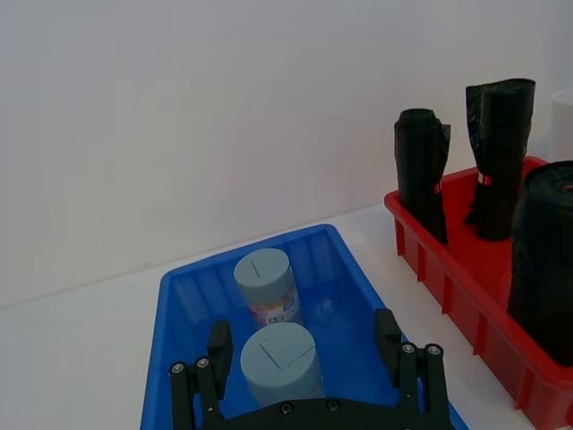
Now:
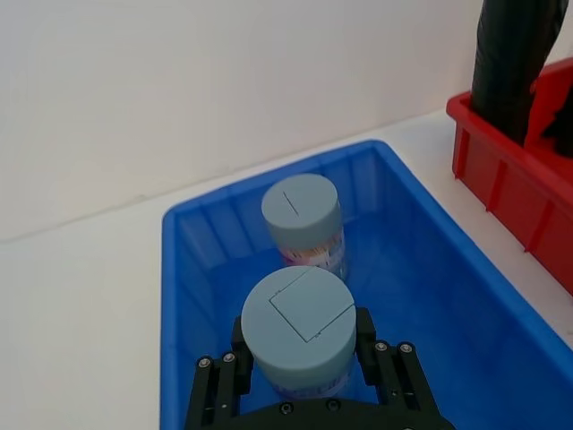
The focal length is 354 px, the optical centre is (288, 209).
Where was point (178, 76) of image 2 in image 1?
[184, 172]
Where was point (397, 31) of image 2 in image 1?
[352, 142]
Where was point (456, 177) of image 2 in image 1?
[398, 254]
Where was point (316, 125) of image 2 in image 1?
[292, 211]
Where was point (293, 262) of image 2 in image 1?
[257, 315]
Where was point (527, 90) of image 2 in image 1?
[433, 192]
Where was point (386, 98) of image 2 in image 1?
[348, 190]
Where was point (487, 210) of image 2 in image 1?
[418, 280]
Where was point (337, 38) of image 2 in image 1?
[306, 147]
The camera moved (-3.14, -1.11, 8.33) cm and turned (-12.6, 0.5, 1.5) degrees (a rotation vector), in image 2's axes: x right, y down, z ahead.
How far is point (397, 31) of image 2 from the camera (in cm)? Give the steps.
Match in image 1: (352, 142)
Lens distortion: small
Without the rotation = (352, 142) rotated by (12.6, -0.5, -1.5) degrees = (350, 55)
Parallax in x = 350 - 397 = -47 px
Pixels from centre = 350 - 288 = 62 px
Depth = (focal length * move right - pixels from centre * move ahead) / parallax = (354 * (-3.14) - 62 * 8.33) / (-47) = (-1111.56 - 516.46) / (-47) = -1628.02 / (-47) = 34.6 cm
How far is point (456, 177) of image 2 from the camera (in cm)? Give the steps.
Match in image 1: (398, 254)
Lens distortion: small
Without the rotation = (398, 254) rotated by (12.6, -0.5, -1.5) degrees = (394, 173)
Parallax in x = 394 - 456 = -62 px
Pixels from centre = 394 - 288 = 106 px
Depth = (focal length * move right - pixels from centre * move ahead) / parallax = (354 * (-3.14) - 106 * 8.33) / (-62) = (-1111.56 - 882.98) / (-62) = -1994.54 / (-62) = 32.2 cm
